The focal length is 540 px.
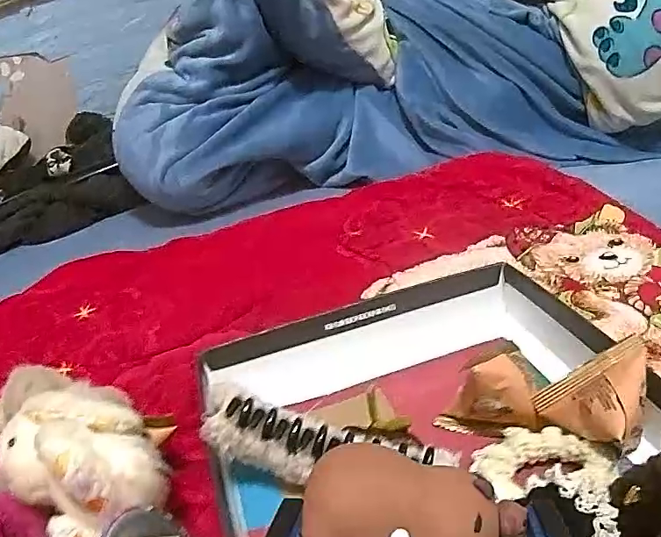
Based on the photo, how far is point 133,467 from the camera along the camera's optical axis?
21.2cm

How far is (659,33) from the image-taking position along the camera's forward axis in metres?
0.657

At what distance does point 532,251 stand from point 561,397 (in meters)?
0.251

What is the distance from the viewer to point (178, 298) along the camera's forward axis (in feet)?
1.551

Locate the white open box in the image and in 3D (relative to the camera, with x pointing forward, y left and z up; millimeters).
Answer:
(326, 347), at (333, 3, -49)

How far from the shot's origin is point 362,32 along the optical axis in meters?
0.709

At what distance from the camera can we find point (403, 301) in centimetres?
34.6

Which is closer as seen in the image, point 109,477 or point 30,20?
point 109,477

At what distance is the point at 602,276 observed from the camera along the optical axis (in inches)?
15.57

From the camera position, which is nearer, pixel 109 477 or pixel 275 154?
pixel 109 477

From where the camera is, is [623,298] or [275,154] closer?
[623,298]

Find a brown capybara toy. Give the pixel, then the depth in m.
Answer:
(405, 522), 0.095 m

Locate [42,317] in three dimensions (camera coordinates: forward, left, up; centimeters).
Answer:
(47.5, 28.5, -3.5)

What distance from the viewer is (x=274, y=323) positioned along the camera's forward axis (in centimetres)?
41.6

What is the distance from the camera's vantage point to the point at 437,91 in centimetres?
75.5

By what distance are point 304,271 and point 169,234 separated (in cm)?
27.7

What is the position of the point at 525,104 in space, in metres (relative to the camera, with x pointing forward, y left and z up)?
(0.767, -0.288, 0.263)

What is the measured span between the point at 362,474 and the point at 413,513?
1.3cm

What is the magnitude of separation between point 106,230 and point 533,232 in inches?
23.46

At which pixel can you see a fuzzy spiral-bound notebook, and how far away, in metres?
(283, 430), 0.234 metres
